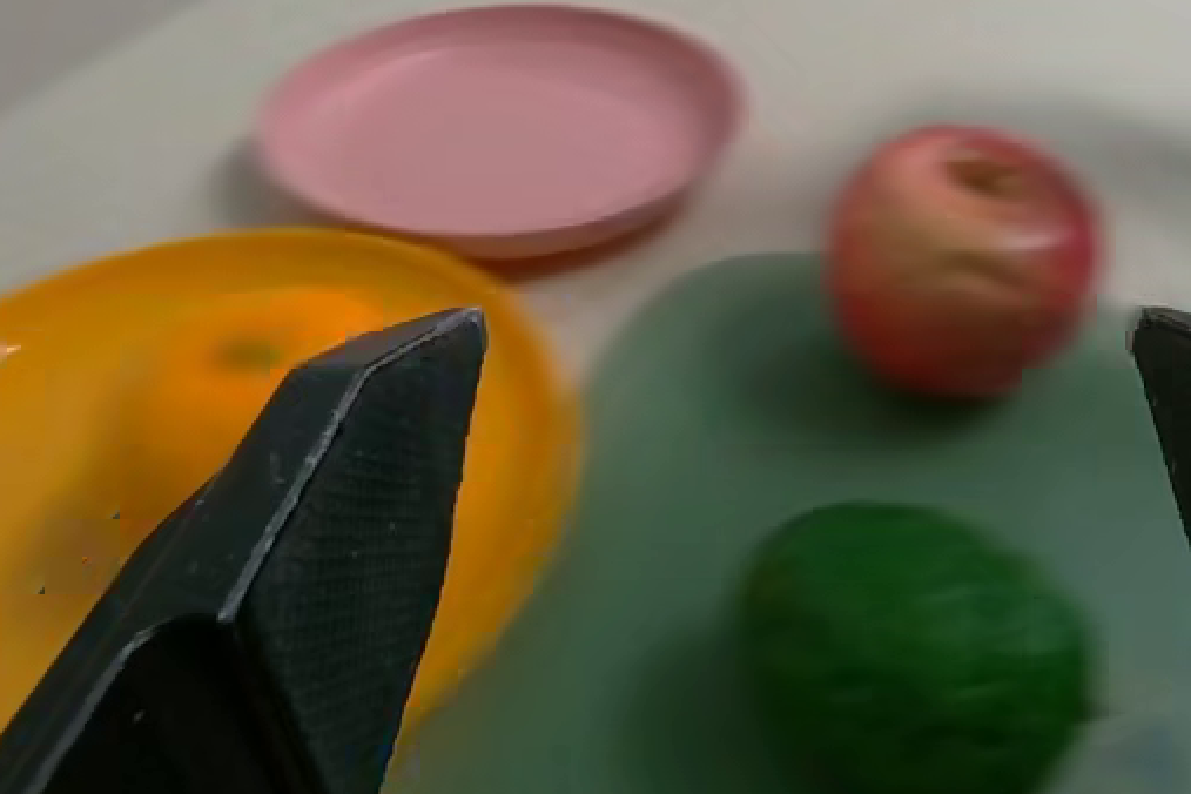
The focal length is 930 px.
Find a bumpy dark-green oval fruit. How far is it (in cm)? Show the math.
Location: (917, 661)
Endpoints: (753, 569), (1064, 753)
Size in pixels = sqrt((1064 - 753)^2 + (753 - 569)^2) = 361 px
Real size: about 6.3 cm
Depth = focal length * real size / size in pixels = 930 * 6.3 / 361 = 16.2 cm
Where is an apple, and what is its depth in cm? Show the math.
Location: (964, 257)
Endpoints: (831, 243), (1093, 281)
Size in pixels = sqrt((1093 - 831)^2 + (281 - 243)^2) = 265 px
Real size: about 7.0 cm
Depth = focal length * real size / size in pixels = 930 * 7.0 / 265 = 24.6 cm
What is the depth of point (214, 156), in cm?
38.2
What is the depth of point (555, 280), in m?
0.32
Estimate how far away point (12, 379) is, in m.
0.26
